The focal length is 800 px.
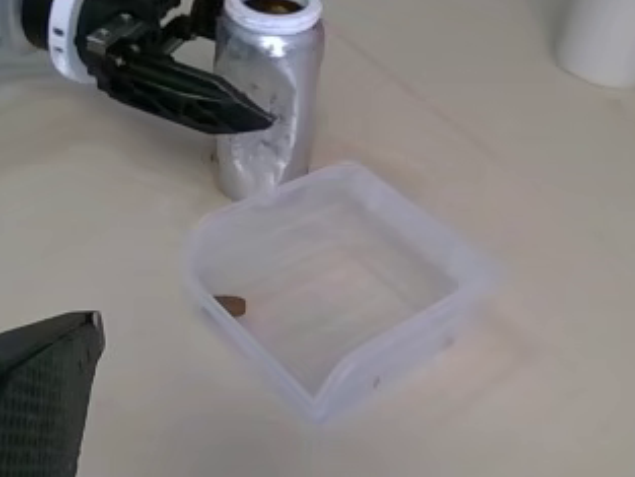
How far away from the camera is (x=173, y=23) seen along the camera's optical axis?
0.415 metres

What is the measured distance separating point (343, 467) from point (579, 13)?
1.363ft

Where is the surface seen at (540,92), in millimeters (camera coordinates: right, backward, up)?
(158, -570, 103)

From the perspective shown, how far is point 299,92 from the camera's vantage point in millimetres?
390

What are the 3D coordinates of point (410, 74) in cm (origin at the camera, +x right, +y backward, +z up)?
(6.5, -56.4, 11.5)

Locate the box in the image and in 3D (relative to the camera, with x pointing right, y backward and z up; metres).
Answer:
[341, 283], at (0.012, -0.389, -0.021)

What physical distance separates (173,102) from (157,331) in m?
0.109

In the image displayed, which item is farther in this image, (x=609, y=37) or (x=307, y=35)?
(x=609, y=37)

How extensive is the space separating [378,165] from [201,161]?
102mm

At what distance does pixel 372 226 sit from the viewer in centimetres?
42.5

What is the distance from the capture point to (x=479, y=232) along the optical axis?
43.4 cm

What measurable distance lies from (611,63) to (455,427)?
1.171 ft

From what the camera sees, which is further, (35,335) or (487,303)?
(487,303)

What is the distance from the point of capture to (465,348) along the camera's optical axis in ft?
1.206

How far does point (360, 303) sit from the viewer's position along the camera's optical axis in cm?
38.1

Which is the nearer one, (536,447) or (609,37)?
(536,447)

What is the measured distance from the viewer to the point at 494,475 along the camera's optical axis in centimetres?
31.4

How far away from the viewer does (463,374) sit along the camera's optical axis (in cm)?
35.5
